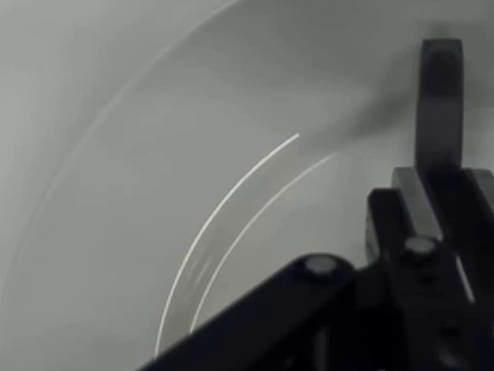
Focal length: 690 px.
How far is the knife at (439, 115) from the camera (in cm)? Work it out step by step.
Physical size ≈ 3.3 cm
Edges: (437, 172), (442, 39)
Size in pixels = √((442 − 437)² + (172 − 39)²) = 133 px
Depth = focal length × physical size ÷ size in pixels = 690 × 3.3 ÷ 133 = 17.1 cm
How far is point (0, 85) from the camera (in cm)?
19.2
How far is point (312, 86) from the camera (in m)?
0.18
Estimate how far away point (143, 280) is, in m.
0.18
